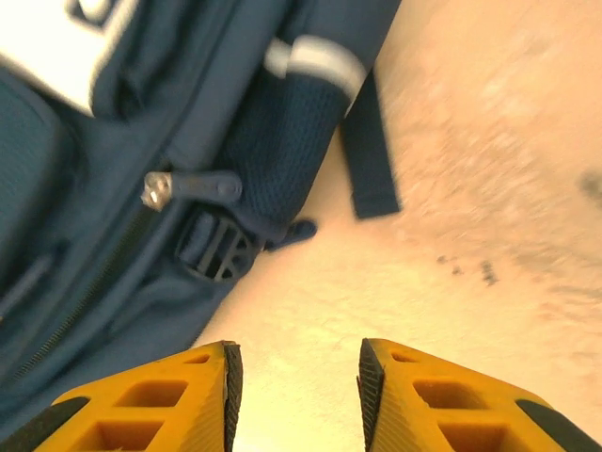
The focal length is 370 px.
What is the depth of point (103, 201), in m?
0.151
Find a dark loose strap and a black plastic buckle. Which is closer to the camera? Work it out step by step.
Dark loose strap: at (369, 160), depth ≈ 20.8 cm
Black plastic buckle: at (214, 250), depth ≈ 16.6 cm
Compare the depths: 16.6 < 20.8
Closer to the camera: black plastic buckle
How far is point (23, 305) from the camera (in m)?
0.146
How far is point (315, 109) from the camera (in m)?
0.154
